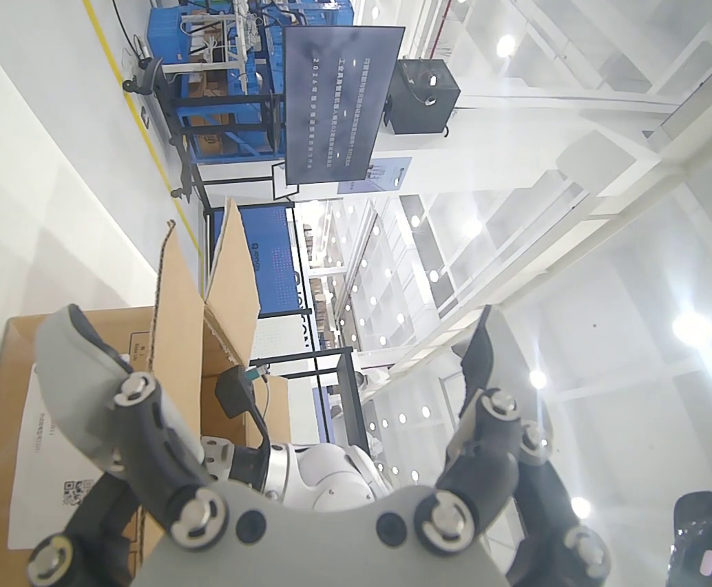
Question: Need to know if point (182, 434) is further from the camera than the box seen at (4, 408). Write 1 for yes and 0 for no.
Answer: 0

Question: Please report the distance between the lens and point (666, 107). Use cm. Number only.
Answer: 362.7

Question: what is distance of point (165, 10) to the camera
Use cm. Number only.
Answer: 249.0

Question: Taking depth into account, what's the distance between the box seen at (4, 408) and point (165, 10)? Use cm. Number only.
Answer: 361.5

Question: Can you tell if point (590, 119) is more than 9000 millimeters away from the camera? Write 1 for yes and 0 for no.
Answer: 0

